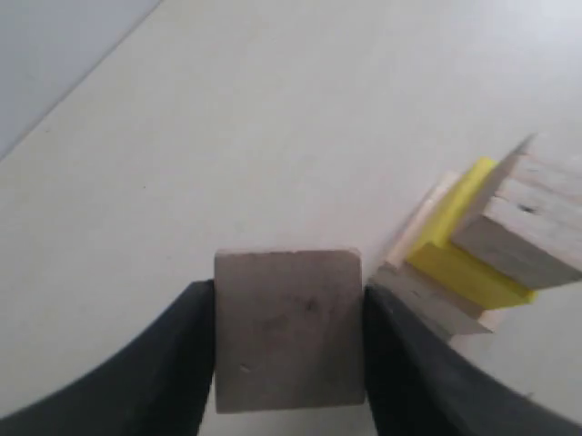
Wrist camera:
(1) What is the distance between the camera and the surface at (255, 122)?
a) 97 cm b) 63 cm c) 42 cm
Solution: c
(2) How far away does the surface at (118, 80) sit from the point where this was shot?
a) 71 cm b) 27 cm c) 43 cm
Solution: c
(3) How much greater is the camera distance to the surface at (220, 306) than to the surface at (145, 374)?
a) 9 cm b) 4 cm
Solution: b
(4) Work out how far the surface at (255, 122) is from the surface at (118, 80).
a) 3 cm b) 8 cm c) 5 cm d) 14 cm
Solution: d
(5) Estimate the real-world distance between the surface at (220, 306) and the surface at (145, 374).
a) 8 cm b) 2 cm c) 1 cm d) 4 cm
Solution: d
